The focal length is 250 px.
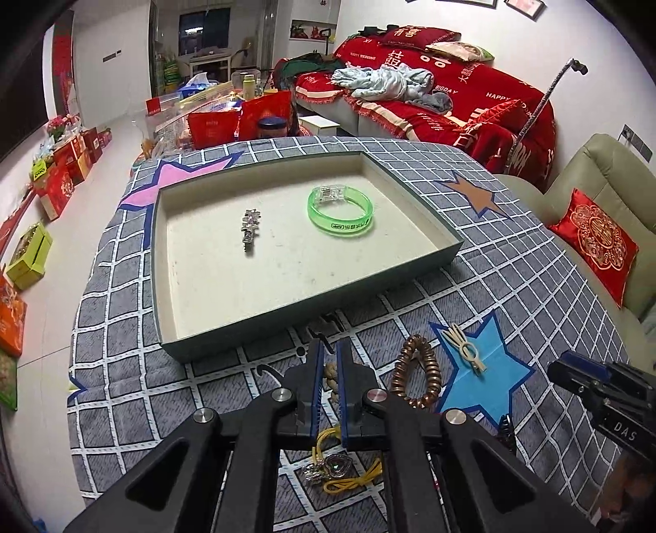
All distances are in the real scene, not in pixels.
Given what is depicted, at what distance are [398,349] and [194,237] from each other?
0.760ft

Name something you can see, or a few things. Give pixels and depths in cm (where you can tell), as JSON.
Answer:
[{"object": "rhinestone clip", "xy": [250, 230], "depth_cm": 25.2}, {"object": "green bangle", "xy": [340, 209]}, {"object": "tray", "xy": [287, 304]}]

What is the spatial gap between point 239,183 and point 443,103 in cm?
167.7

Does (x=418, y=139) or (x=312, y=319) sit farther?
(x=418, y=139)

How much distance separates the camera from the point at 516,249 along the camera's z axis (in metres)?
0.315

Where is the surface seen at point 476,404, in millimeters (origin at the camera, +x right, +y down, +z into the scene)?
(123, 105, 170)

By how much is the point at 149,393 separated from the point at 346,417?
0.164 m

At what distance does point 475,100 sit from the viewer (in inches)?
45.12

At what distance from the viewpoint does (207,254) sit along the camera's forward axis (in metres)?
0.230

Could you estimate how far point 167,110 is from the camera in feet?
1.889

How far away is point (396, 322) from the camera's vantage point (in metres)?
0.213

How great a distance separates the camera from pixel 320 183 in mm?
328

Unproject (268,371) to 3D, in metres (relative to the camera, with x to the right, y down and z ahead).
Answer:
(-0.045, 0.066, 0.171)

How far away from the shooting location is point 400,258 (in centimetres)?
25.8

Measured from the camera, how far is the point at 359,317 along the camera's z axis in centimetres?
21.0

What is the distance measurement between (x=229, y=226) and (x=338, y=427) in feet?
0.734

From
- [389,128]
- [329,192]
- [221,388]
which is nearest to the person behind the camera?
[221,388]

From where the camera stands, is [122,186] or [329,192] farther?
[122,186]
